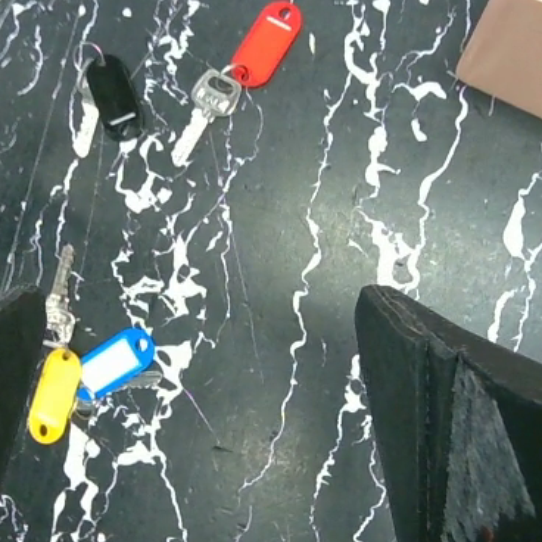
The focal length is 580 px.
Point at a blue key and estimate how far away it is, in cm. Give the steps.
Position in the image: (117, 361)
Edge pixels: (80, 387), (150, 338)
Size in pixels = sqrt((150 - 80)**2 + (387 - 338)**2) = 85 px
Physical size ~ 4.3 cm
Depth = focal length * physical size / size in pixels = 580 * 4.3 / 85 = 29.3 cm
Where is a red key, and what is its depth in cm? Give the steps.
Position in the image: (264, 40)
Edge pixels: (240, 83), (292, 5)
Size in pixels = sqrt((292 - 240)**2 + (83 - 5)**2) = 94 px
Physical size ~ 4.8 cm
Depth = focal length * physical size / size in pixels = 580 * 4.8 / 94 = 29.6 cm
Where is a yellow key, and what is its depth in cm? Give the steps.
Position in the image: (55, 396)
Edge pixels: (41, 441), (70, 350)
Size in pixels = sqrt((70 - 41)**2 + (441 - 350)**2) = 96 px
Physical size ~ 4.9 cm
Depth = focal length * physical size / size in pixels = 580 * 4.9 / 96 = 29.6 cm
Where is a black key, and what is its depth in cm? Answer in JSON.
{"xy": [112, 99], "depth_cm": 30.4}
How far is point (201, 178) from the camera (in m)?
0.29
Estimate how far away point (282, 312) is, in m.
0.28
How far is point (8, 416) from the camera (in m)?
0.12
